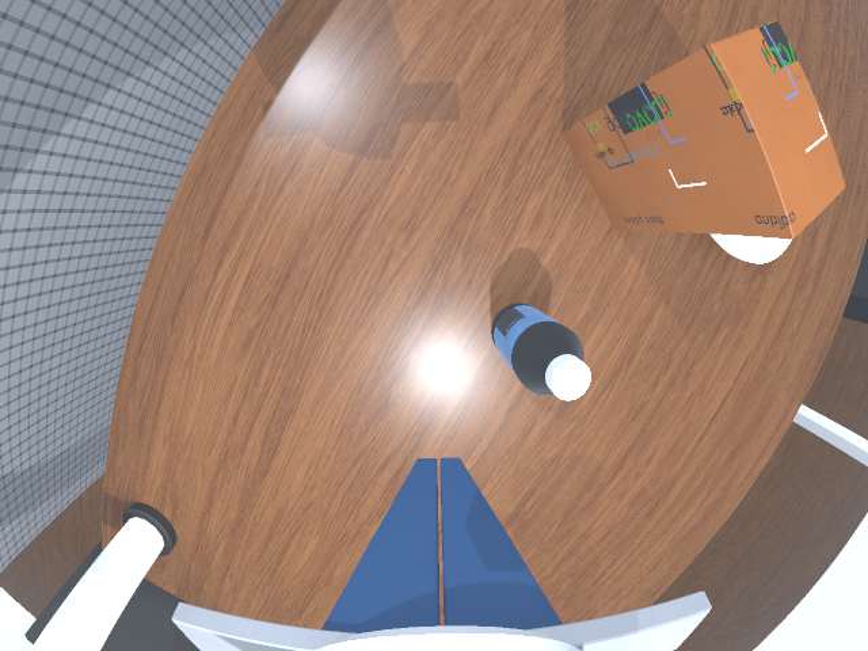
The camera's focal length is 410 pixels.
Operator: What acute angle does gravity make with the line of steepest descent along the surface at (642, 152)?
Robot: 0°
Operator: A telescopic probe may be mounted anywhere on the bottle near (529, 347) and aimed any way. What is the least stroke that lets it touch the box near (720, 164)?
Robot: 0.12 m
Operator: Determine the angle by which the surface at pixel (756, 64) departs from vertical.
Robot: 90°
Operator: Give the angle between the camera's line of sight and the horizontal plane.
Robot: 77°
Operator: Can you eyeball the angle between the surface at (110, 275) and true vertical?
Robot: 0°
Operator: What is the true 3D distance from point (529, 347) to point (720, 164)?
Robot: 0.19 m
